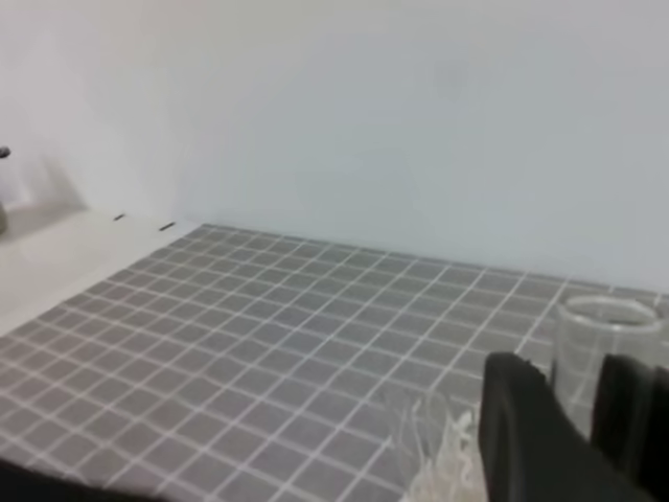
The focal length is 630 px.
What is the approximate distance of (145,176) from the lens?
3.585 ft

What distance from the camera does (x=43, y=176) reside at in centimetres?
128.6

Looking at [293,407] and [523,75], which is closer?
[293,407]

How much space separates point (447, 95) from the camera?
716 mm

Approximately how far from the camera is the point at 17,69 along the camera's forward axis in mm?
1160

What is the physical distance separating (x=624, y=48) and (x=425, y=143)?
236 mm

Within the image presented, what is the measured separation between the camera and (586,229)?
2.293 feet

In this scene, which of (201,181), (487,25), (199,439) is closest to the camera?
(199,439)

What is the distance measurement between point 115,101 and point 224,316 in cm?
48.1

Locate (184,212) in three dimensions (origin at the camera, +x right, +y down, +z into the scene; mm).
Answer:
(-236, -95, 1081)

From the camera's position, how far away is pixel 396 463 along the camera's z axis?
1.667ft

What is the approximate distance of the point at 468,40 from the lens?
67.3cm

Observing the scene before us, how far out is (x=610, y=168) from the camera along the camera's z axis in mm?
653

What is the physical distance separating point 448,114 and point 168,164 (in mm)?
507

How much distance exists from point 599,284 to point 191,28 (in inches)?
24.46

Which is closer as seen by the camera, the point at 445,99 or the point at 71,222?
the point at 445,99

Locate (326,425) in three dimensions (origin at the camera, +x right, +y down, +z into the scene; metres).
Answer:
(0.003, 0.138, 0.562)

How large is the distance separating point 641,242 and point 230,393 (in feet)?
1.48

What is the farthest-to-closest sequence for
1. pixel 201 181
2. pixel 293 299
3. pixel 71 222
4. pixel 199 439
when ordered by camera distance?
pixel 71 222
pixel 201 181
pixel 293 299
pixel 199 439

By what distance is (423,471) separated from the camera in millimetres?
403

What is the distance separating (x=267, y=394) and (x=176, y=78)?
0.54 m

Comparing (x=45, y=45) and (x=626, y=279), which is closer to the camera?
(x=626, y=279)

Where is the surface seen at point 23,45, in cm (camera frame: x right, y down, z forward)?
(-52.1, -38.8, 111.4)
